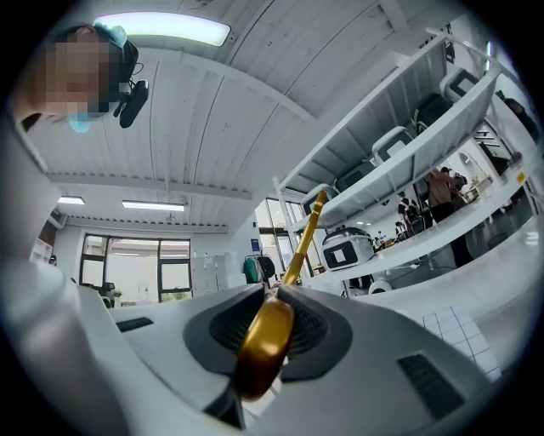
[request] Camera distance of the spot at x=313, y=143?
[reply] Around 5.3 feet
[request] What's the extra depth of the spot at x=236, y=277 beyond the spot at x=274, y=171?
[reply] Around 3.0 feet
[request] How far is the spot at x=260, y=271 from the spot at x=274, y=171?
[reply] Around 8.8 feet
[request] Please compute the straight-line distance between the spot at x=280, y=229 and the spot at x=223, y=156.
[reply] Around 12.0 feet
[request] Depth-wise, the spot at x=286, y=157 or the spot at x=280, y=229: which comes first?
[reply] The spot at x=286, y=157
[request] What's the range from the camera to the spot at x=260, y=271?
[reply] Around 11.3 feet
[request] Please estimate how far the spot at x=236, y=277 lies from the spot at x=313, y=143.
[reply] Around 10.8 feet
